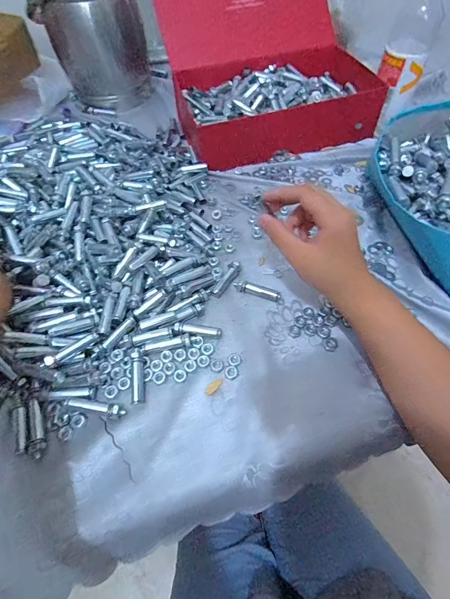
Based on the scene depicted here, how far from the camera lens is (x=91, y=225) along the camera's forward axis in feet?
1.35

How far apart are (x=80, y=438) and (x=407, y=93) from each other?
26.37 inches

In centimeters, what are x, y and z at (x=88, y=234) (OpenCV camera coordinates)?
(-17.3, -8.2, 41.2)

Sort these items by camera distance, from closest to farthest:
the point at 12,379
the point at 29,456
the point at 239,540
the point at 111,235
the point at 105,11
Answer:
1. the point at 29,456
2. the point at 12,379
3. the point at 111,235
4. the point at 239,540
5. the point at 105,11

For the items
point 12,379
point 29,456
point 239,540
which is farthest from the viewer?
point 239,540

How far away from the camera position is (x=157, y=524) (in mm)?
273

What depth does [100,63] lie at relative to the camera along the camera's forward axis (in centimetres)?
58.2

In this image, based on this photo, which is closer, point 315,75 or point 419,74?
point 419,74

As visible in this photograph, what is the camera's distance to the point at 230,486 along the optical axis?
29.0 cm

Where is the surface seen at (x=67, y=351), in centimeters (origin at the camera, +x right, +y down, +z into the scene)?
(-16.0, 5.3, 33.1)

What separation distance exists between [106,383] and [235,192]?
1.055ft

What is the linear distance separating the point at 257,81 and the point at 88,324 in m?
0.46

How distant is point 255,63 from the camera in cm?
56.5

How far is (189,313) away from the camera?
36.5 centimetres

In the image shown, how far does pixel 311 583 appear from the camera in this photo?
0.40 meters

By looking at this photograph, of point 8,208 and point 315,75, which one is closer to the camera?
point 8,208

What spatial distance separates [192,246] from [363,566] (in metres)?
0.45

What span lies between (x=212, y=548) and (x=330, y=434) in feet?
0.98

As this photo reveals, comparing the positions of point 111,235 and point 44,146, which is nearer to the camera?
point 111,235

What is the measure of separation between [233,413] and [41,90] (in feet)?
2.15

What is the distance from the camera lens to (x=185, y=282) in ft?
1.24

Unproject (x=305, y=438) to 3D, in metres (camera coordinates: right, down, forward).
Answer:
(0.076, 0.132, 0.308)

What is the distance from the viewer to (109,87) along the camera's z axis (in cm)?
61.3
